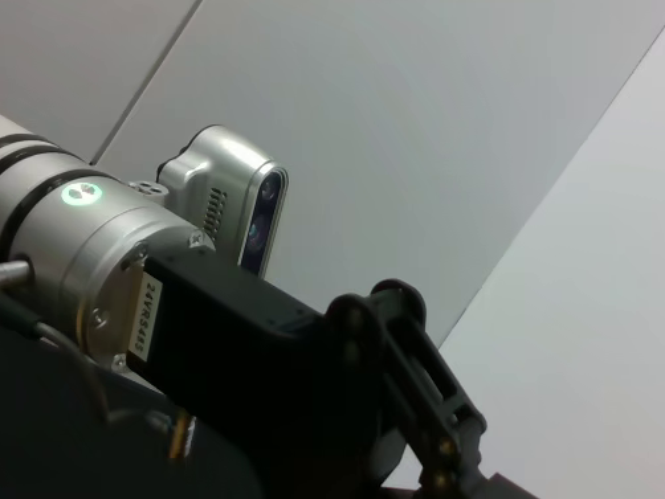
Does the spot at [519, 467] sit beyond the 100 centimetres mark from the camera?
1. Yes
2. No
2
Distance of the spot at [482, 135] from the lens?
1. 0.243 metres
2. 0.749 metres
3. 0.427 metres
2
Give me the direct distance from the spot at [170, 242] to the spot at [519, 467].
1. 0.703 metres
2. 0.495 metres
2
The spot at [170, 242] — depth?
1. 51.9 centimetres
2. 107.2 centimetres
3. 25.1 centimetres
3
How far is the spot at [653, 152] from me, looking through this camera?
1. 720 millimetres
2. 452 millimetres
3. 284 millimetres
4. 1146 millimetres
1
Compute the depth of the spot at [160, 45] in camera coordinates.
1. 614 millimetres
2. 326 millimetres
1
